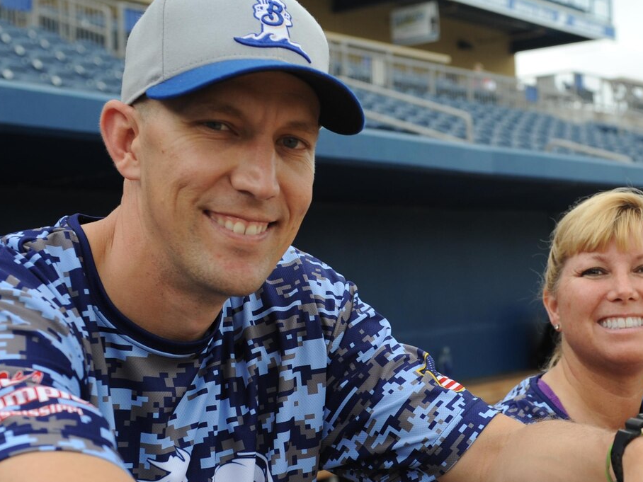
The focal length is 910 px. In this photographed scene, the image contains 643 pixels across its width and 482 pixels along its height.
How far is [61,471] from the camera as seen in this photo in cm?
95

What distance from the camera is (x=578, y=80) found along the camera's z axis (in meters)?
18.9

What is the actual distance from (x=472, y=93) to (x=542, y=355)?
6981 millimetres

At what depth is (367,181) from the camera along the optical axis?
25.4ft

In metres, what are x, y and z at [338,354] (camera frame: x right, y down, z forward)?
(0.03, 0.20, 1.64)

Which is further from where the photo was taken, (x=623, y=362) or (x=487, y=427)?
(x=623, y=362)

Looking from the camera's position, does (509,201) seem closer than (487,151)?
No

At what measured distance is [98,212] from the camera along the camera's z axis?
7672 mm

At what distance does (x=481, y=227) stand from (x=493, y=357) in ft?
4.77

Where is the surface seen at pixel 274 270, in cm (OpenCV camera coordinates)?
(-8, 5, 165)

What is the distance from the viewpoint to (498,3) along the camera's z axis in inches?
894

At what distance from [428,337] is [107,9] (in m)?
4.84

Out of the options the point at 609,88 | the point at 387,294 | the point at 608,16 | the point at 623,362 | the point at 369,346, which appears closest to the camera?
the point at 369,346

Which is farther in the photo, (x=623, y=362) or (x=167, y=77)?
(x=623, y=362)

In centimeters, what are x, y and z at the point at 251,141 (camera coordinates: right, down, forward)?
(-10, -15, 146)

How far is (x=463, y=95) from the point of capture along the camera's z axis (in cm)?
1575

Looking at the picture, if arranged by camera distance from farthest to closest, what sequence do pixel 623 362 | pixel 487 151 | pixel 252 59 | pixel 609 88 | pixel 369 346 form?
1. pixel 609 88
2. pixel 487 151
3. pixel 623 362
4. pixel 369 346
5. pixel 252 59

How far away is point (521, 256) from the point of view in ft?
34.1

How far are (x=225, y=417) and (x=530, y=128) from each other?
1327cm

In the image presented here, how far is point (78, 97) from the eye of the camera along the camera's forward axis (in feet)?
17.2

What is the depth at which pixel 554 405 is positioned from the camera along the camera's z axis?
1911 mm

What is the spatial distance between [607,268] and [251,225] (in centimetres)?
95

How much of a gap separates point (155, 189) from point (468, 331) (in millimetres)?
8489
